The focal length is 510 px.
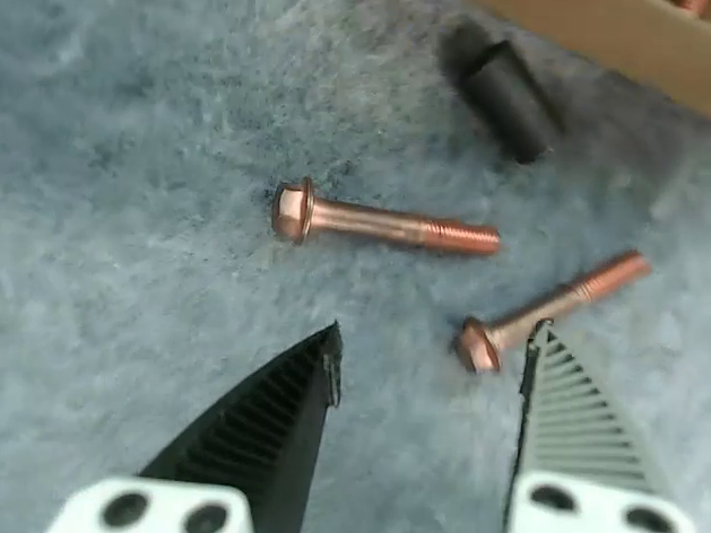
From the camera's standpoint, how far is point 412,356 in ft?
0.62

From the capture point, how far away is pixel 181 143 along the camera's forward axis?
15.9 centimetres

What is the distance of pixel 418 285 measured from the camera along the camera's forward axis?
184 mm

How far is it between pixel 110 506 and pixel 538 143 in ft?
0.52

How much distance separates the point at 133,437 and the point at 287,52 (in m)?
0.14

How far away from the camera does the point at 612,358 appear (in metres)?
0.20

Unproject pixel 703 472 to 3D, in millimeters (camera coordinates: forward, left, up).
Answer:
(227, -155, -92)

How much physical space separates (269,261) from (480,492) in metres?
0.13

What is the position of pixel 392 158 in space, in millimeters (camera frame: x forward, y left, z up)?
(174, -13, 37)

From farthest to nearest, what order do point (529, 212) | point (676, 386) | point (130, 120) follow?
point (676, 386) → point (529, 212) → point (130, 120)

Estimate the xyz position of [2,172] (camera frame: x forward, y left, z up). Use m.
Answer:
(0.151, 0.104, 0.028)

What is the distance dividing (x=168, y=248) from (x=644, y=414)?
7.85 inches

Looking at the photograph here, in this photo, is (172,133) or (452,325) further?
(452,325)

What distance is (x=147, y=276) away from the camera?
16.5 cm

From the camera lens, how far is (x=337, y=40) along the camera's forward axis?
0.16 meters

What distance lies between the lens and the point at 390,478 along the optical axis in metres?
0.20

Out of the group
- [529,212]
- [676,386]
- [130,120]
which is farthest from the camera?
[676,386]

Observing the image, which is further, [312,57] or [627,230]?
[627,230]

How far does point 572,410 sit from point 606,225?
0.407ft

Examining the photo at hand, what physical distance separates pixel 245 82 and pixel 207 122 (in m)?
0.02

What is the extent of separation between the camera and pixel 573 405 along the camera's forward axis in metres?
0.09

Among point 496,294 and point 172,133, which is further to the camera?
point 496,294

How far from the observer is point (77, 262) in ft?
0.52
